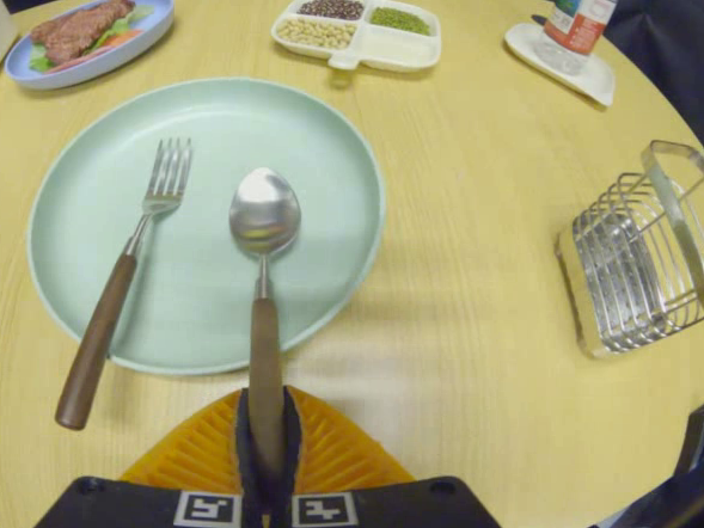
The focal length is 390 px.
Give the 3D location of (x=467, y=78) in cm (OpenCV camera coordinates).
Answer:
(11.7, -19.0, 30.7)

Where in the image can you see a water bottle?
[583, 0]

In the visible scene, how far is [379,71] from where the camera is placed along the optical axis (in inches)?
11.66

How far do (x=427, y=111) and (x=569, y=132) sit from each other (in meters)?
0.143

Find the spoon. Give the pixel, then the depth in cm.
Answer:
(264, 245), 19.1 cm

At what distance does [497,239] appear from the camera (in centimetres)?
22.9

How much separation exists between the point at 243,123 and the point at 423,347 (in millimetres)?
198

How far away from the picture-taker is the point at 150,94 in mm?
213

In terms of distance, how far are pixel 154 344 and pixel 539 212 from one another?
0.254 m

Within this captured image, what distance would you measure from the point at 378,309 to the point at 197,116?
19.1cm

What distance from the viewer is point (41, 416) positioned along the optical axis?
13.8cm

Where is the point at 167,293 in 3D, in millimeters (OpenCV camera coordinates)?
(-93, 19, 181)

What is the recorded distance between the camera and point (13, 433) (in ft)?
0.418

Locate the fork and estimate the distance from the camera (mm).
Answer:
[126, 281], 158 mm

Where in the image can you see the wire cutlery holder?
(652, 257)

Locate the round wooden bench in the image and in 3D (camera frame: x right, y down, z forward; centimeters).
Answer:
(484, 263), at (7.9, 0.1, 22.0)

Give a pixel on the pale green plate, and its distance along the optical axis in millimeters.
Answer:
(317,143), 230 millimeters

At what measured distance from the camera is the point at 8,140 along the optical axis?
214mm

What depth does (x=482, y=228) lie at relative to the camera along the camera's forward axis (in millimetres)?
231

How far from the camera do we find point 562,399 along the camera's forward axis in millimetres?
185

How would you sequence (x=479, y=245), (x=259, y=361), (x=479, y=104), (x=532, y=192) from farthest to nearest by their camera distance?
1. (x=479, y=104)
2. (x=532, y=192)
3. (x=479, y=245)
4. (x=259, y=361)

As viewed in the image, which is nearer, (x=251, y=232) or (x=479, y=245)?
(x=251, y=232)

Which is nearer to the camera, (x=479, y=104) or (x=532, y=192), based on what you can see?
(x=532, y=192)
